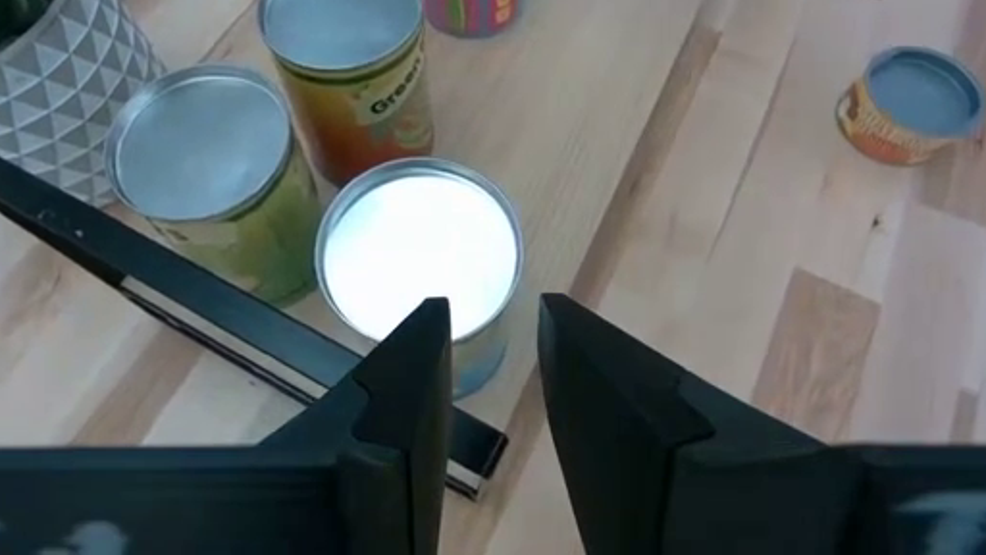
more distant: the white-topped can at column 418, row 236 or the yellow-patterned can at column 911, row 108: yellow-patterned can
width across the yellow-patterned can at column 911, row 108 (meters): 0.074
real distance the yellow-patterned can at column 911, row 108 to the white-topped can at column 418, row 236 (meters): 0.325
